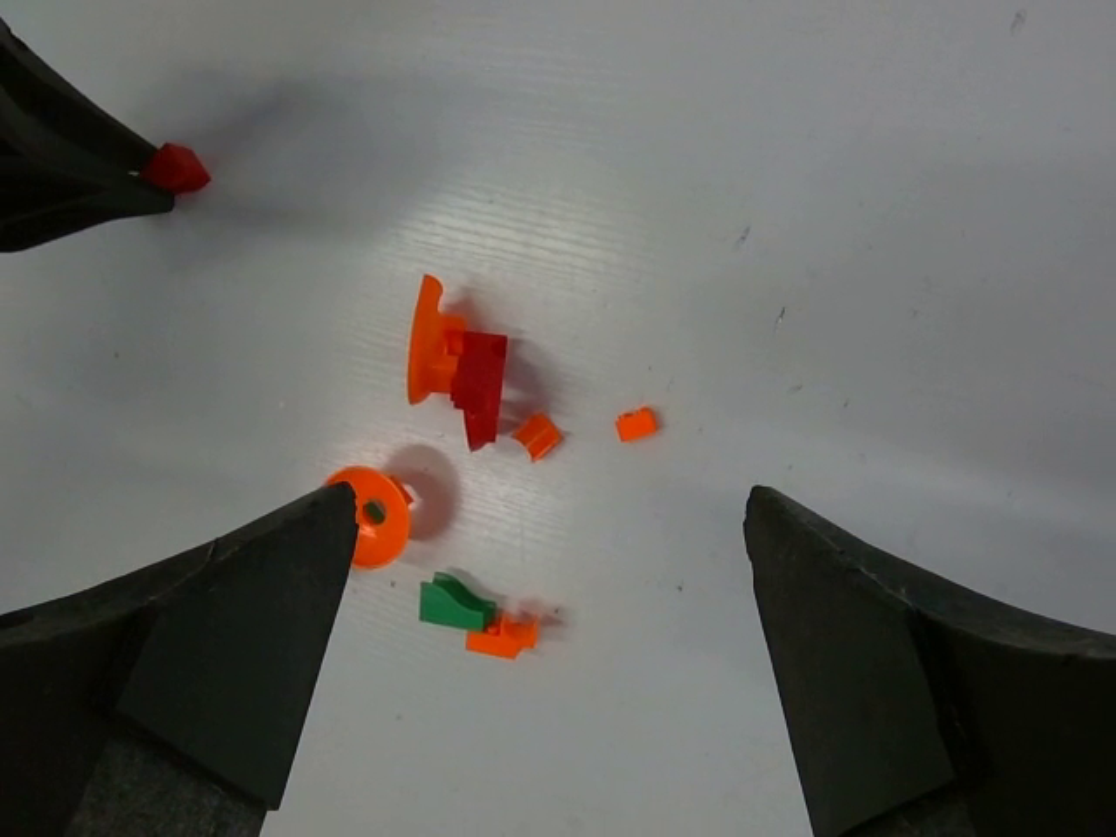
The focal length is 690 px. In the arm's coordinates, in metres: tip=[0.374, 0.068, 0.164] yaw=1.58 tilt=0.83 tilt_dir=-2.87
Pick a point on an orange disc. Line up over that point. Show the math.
Orange disc: at (381, 496)
Where the gripper would land: (657, 430)
Offset right in the picture ≈ -0.119 m
Offset up in the picture ≈ -0.031 m
Picture right, in the arm's axes = (cos(yaw), sin(yaw)) = (cos(1.58), sin(1.58)) = (-0.009, 1.000)
Picture up, in the arm's axes = (-sin(yaw), cos(yaw)) = (-1.000, -0.009)
Move = offset right * picture right + offset up * picture up = -0.119 * (-0.009, 1.000) + (-0.031) * (-1.000, -0.009) = (0.032, -0.119) m
Goal = tip + move = (0.374, 0.068) + (0.032, -0.119) = (0.406, -0.051) m
Length of the move = sqrt(0.032^2 + (-0.119)^2) = 0.123 m
Lined up to begin with (within 0.02 m)? 0.123 >= 0.02, so no
